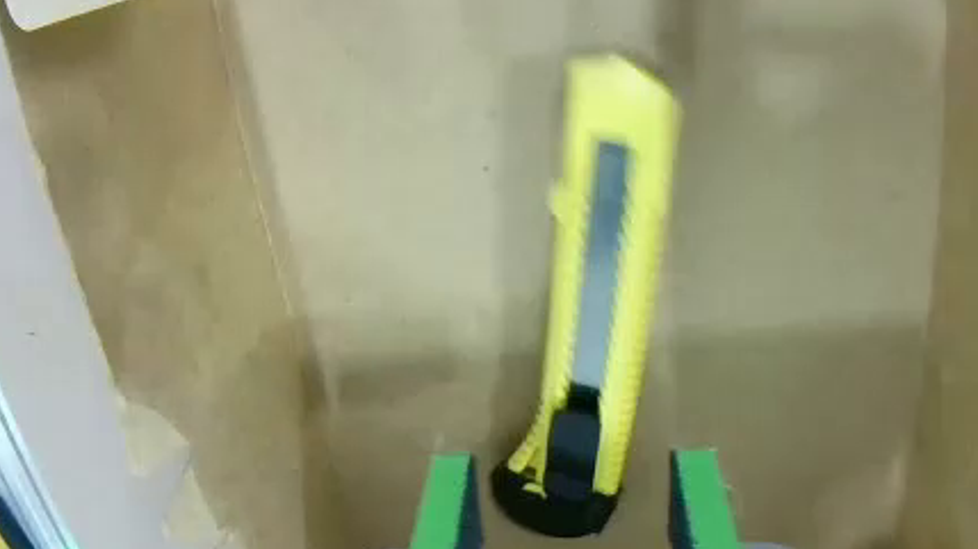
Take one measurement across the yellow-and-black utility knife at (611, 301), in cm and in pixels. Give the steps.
Real size ≈ 2.6 cm
Endpoints: (550, 290), (653, 309)
Apparent size = √((653 - 550)² + (309 - 290)²) = 105 px
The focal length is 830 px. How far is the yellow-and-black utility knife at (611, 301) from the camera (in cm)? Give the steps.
Depth = focal length · real size / apparent size = 830 · 2.6 / 105 = 20.6 cm
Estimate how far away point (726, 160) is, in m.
0.201
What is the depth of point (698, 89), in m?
0.194
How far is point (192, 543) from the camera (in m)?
0.166
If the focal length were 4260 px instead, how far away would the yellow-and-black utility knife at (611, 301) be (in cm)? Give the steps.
Depth = focal length · real size / apparent size = 4260 · 2.6 / 105 = 105.5 cm
